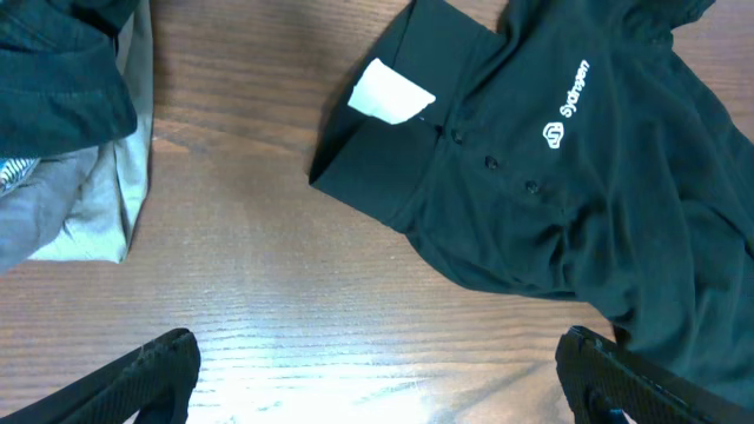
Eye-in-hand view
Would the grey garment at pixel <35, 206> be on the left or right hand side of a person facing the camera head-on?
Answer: right
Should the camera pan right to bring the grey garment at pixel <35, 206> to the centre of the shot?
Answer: no
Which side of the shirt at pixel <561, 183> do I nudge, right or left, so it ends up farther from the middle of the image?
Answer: left
